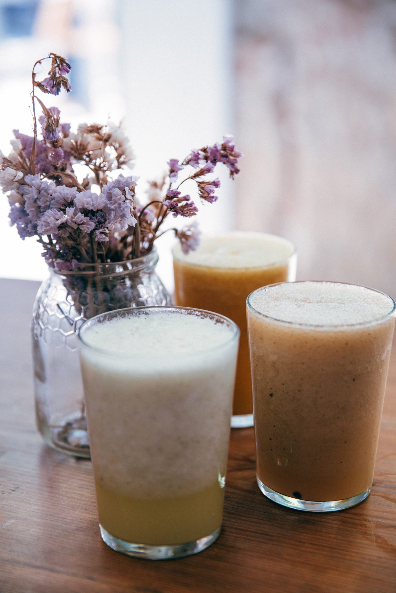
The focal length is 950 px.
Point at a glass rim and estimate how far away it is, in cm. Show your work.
Position in the image: (158, 308)
Edges: (77, 333), (238, 327)
Size in the image = √((238 - 77)² + (333 - 327)²) = 161 px
Real size ≈ 8.6 cm
Distance = focal length × real size / size in the image = 950 × 8.6 / 161 = 50.7 cm
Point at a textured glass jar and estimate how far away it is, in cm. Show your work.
Position in the image: (61, 339)
Edges: (40, 431), (110, 264)
Size in the image = √((110 - 40)² + (431 - 264)²) = 181 px
Real size ≈ 11.5 cm
Distance = focal length × real size / size in the image = 950 × 11.5 / 181 = 60.4 cm
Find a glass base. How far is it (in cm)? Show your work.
Position in the image: (158, 549)
Edges: (105, 543), (208, 547)
Size in the image = √((208 - 105)² + (547 - 543)²) = 103 px
Real size ≈ 5.4 cm
Distance = focal length × real size / size in the image = 950 × 5.4 / 103 = 49.8 cm
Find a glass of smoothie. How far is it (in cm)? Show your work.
Position in the image: (159, 426)
Edges: (157, 308), (161, 557)
Size in the image = √((161 - 157)² + (557 - 308)²) = 249 px
Real size ≈ 12.8 cm
Distance = focal length × real size / size in the image = 950 × 12.8 / 249 = 48.8 cm
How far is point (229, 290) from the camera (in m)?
0.620
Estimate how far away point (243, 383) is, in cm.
64.8
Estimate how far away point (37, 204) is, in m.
0.542
